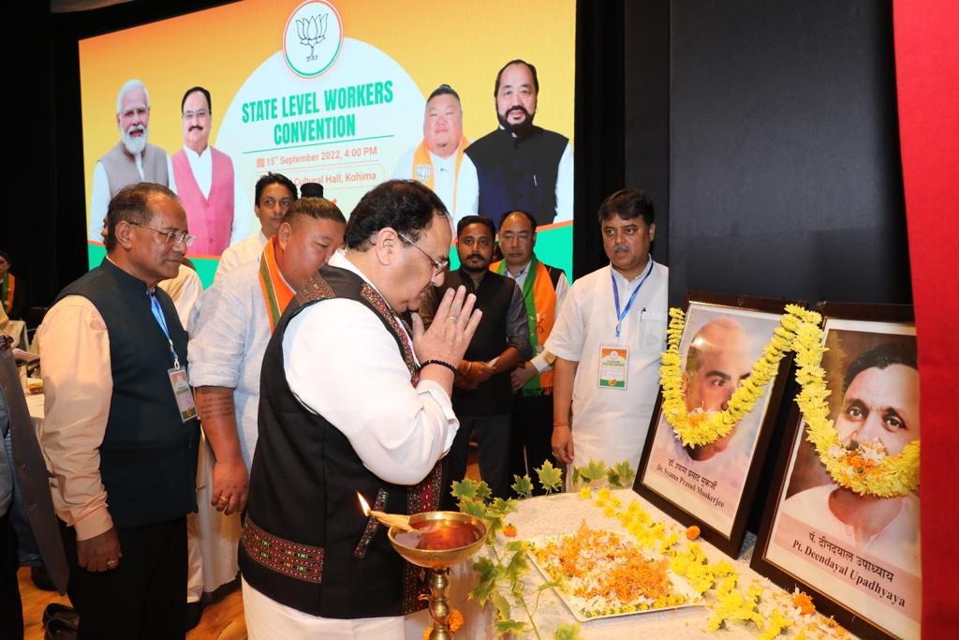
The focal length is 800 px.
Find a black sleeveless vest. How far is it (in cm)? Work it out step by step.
Pixel: (322, 490)
Edge pixels: (311, 280), (333, 617)
Span in pixels = √((333 - 311)² + (617 - 280)²) = 338 px
True span ≈ 63.5 cm
Distance from the camera = focal length × true span / span in pixels = 800 × 63.5 / 338 = 150.3 cm
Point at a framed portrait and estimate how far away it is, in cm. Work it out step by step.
Pixel: (711, 388)
Edge pixels: (703, 535), (737, 297)
Span in pixels = √((737 - 703)² + (535 - 297)²) = 240 px
True span ≈ 51.2 cm
Distance from the camera = focal length × true span / span in pixels = 800 × 51.2 / 240 = 170.7 cm
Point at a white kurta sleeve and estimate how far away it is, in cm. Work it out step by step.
Pixel: (367, 391)
Edge pixels: (301, 314), (433, 466)
Span in pixels = √((433 - 301)² + (466 - 314)²) = 201 px
True span ≈ 35.6 cm
Distance from the camera = focal length × true span / span in pixels = 800 × 35.6 / 201 = 141.7 cm
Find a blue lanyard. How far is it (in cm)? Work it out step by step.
Pixel: (631, 297)
Edge pixels: (615, 335), (650, 257)
Span in pixels = √((650 - 615)² + (335 - 257)²) = 85 px
True span ≈ 28.5 cm
Distance from the camera = focal length × true span / span in pixels = 800 × 28.5 / 85 = 268.2 cm
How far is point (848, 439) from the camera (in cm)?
137.2
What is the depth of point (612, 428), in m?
2.573
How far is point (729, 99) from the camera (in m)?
1.812
